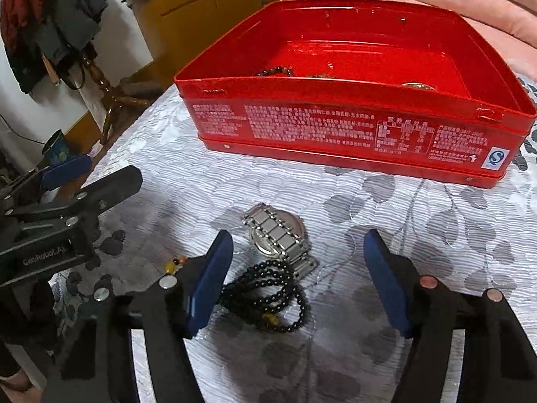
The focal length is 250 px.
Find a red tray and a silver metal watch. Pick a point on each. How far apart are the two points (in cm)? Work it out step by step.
Red tray: pixel (462, 131), depth ≈ 11.3 cm
Silver metal watch: pixel (278, 235), depth ≈ 12.9 cm
Gap in the image plane ≈ 11.6 cm
Depth gap = 12.9 − 11.3 = 1.6 cm
Straight-line distance = √(gap in the image plane² + depth gap²) = √(11.6² + 1.6²) = 11.7 cm
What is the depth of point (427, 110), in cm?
11.2
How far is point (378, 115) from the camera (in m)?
0.124
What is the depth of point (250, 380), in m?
0.089
